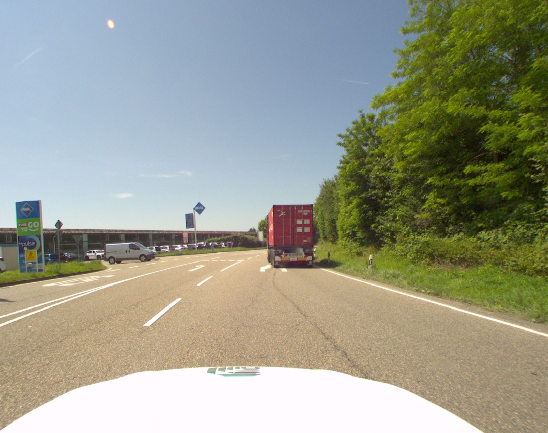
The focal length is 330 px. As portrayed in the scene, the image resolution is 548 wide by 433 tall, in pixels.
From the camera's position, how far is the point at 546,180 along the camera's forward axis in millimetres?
11491

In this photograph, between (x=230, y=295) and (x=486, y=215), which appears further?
(x=486, y=215)

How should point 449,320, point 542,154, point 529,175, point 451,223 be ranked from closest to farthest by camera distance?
1. point 449,320
2. point 542,154
3. point 529,175
4. point 451,223

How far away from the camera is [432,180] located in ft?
48.3

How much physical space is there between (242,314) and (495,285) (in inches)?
279

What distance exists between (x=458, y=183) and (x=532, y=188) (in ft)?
7.66

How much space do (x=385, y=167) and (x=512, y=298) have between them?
14000 mm

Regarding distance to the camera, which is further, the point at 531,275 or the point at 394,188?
the point at 394,188

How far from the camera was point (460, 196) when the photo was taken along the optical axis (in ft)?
51.7

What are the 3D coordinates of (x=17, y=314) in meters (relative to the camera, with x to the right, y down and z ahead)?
(-5.70, 2.13, 6.43)

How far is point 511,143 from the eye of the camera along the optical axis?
12.6 meters

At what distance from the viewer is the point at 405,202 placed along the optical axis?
2007 cm

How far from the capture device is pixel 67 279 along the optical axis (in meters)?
13.9

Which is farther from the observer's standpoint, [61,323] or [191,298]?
[191,298]

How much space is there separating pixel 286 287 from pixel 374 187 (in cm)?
1387

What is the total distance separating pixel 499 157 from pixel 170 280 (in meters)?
14.9

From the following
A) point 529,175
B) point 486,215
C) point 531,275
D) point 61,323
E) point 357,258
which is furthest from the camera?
point 357,258

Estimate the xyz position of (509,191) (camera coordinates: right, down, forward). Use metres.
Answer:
(8.35, -0.82, 13.31)

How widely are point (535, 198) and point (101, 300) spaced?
49.7 ft

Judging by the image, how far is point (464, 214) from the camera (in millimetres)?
15424

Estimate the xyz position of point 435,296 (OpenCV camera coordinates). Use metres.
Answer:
(4.33, 2.20, 9.55)

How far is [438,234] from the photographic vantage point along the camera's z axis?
16.8 m

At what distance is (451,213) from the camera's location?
15724 mm
